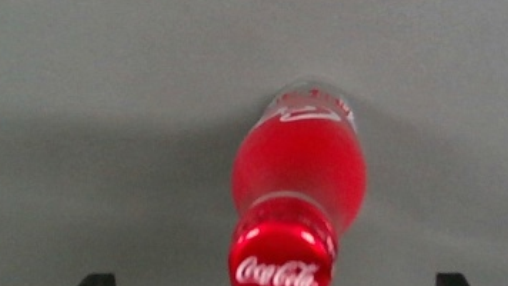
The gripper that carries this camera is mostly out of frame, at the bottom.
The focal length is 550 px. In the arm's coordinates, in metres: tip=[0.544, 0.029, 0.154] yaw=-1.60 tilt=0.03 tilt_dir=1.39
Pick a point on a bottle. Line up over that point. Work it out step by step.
Bottle: pixel (300, 162)
Where the gripper would land: (270, 284)
Offset right in the image ≈ 0.007 m
Offset up in the image ≈ 0.025 m
Image right, in the arm's axes = (cos(yaw), sin(yaw)) = (cos(-1.60), sin(-1.60)) = (-0.029, -1.000)
Image up, in the arm's axes = (-sin(yaw), cos(yaw)) = (1.000, -0.029)
Move = offset right × image right + offset up × image up = 0.007 × (-0.029, -1.000) + 0.025 × (1.000, -0.029) = (0.025, -0.008) m
Goal = tip + move = (0.544, 0.029) + (0.025, -0.008) = (0.569, 0.021) m
Distance to move = √(0.025² + (-0.008)²) = 0.026 m
Lined up to begin with (within 0.02 m)? 0.026 ≥ 0.02, so no
